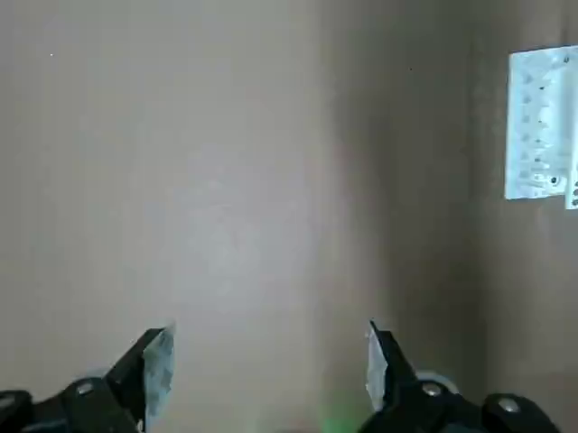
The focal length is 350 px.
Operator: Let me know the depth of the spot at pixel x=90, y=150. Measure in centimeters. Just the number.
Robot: 56.2
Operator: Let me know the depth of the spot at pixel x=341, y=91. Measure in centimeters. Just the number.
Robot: 53.6
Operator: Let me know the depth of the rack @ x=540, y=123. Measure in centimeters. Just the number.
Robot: 52.5
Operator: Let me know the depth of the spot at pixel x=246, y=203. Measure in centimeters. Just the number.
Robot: 57.8
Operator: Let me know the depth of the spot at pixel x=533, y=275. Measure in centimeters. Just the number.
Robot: 59.8
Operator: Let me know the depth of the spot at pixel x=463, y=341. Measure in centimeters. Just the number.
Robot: 62.9
